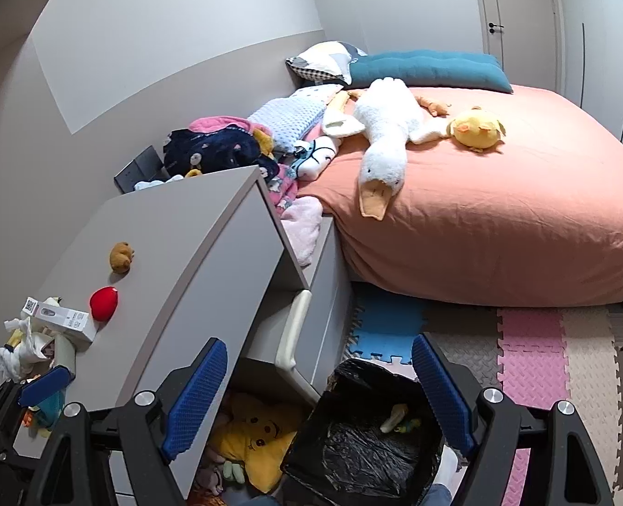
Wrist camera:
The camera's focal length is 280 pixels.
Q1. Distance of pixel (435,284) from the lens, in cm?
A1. 87.3 cm

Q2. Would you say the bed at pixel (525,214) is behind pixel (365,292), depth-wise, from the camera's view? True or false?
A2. false

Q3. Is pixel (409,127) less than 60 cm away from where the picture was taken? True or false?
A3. false

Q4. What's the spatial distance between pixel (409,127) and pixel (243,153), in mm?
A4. 608 mm

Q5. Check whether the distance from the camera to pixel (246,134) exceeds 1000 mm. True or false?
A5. false

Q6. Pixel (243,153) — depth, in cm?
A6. 65.2 cm

